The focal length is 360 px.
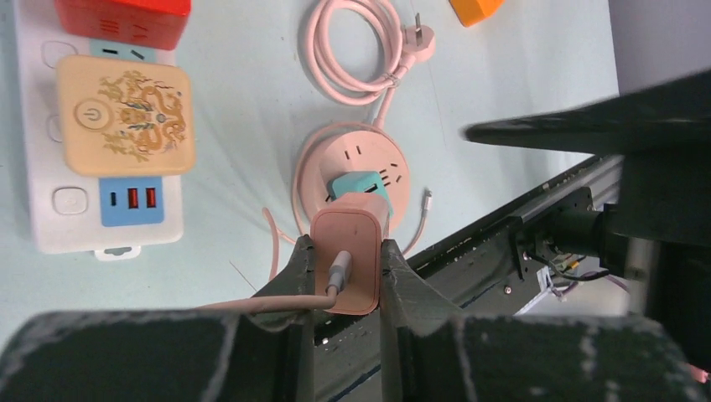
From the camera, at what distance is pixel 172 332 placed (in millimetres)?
33

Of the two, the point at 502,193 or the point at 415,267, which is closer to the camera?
the point at 415,267

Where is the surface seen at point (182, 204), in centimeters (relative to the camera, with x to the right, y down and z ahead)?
(-13.1, 0.3, 26.8)

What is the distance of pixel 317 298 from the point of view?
0.089 m

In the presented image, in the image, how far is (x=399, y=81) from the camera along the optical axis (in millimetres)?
344

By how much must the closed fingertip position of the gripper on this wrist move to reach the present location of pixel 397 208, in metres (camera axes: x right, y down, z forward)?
(0.039, -0.012, 0.190)

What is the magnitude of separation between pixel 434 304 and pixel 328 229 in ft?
0.206

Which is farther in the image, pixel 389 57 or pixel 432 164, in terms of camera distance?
pixel 432 164

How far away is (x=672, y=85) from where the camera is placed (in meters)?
0.116

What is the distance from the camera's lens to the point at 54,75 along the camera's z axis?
20.4cm

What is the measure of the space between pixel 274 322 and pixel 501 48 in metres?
0.483

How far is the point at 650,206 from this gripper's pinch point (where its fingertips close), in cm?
12.5

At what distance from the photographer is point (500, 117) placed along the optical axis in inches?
17.96

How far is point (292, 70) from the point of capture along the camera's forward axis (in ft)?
1.015

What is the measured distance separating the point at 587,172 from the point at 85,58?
640 mm

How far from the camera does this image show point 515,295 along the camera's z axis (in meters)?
0.480

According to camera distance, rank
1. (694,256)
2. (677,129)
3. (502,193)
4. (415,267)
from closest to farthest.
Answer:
1. (677,129)
2. (694,256)
3. (415,267)
4. (502,193)

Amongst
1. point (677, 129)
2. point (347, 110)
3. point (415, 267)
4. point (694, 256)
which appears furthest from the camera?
point (415, 267)

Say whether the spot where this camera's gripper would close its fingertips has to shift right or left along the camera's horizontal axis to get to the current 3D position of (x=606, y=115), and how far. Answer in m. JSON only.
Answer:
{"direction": "right", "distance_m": 0.089}

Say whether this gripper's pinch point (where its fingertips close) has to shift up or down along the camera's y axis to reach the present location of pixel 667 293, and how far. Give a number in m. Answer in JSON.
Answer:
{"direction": "down", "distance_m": 0.021}

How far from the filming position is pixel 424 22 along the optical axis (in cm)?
38.5

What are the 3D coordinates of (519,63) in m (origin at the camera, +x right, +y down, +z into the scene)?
(0.212, -0.182, 0.472)

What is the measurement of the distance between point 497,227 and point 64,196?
0.435 m

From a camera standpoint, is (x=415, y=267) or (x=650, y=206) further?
(x=415, y=267)

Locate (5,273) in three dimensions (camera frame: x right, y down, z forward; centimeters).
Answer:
(-21.5, 4.4, 21.8)

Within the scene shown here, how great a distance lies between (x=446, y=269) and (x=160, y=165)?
321mm

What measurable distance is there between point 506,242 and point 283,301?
0.439m
